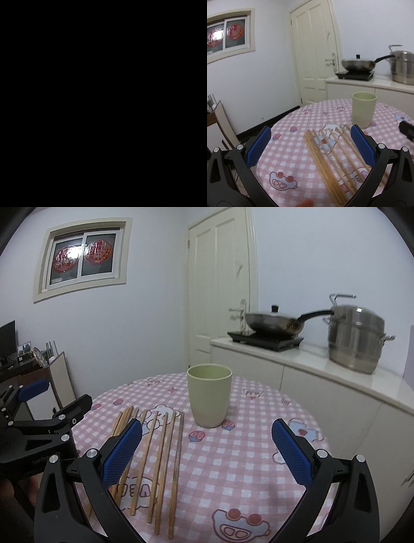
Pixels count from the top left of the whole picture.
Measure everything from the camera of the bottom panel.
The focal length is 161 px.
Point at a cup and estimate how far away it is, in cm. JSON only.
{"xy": [209, 394], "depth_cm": 25.3}
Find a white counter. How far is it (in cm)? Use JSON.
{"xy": [323, 362], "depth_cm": 47.5}
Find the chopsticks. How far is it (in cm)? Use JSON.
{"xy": [157, 462], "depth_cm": 20.1}
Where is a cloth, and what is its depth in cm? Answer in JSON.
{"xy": [233, 465], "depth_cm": 20.3}
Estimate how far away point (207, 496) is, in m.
0.156
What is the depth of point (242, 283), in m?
1.050
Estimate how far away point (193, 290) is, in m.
1.499
